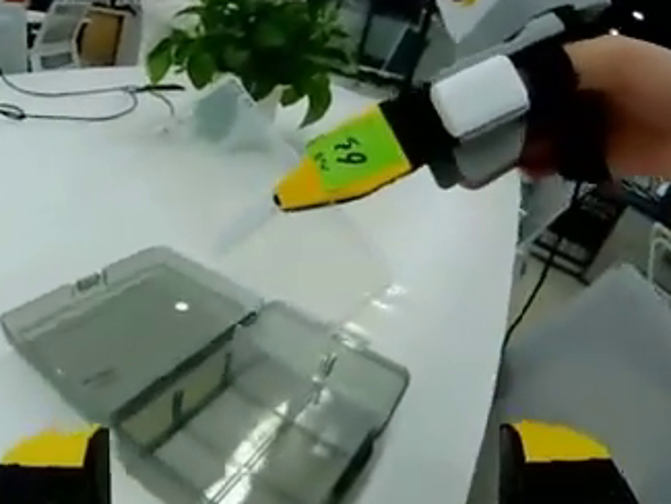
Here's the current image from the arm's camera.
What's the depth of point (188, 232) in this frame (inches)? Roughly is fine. ~18 in
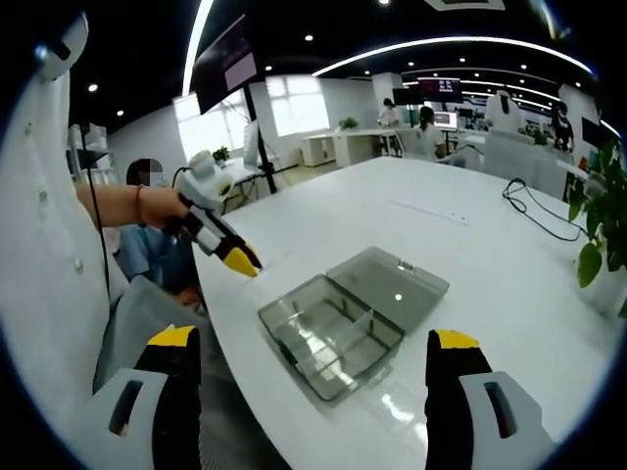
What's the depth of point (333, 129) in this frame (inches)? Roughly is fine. ~210 in
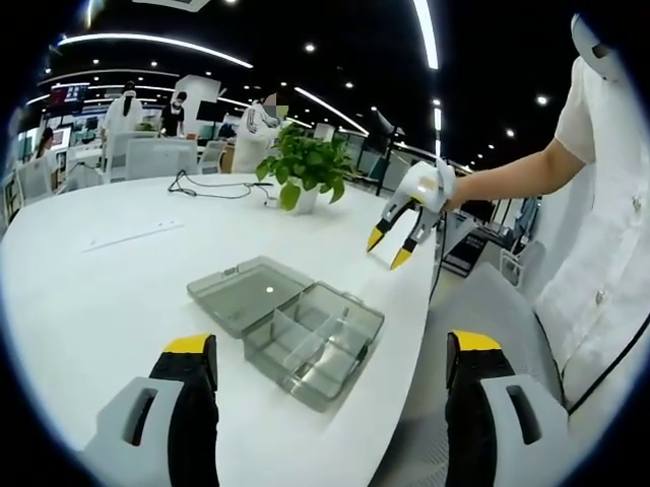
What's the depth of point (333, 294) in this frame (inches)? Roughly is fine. ~12 in
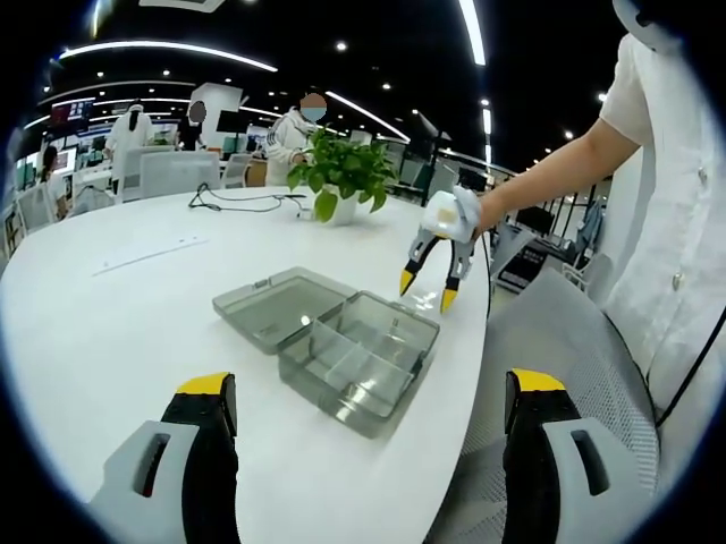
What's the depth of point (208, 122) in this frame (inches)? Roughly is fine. ~134 in
